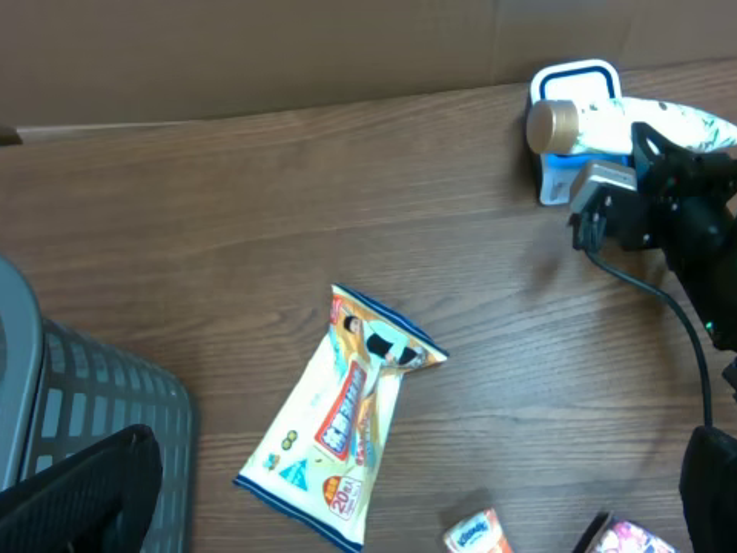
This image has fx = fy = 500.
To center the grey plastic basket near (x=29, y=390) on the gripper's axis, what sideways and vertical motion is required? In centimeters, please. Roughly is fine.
19 cm left / 9 cm down
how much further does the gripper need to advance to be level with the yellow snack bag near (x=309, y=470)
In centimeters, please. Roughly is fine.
27 cm
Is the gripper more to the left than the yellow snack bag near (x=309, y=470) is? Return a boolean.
False
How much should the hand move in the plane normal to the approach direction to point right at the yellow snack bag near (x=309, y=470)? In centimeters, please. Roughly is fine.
10 cm left / 29 cm down
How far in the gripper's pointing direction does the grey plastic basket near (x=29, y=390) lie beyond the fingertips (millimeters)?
127 mm
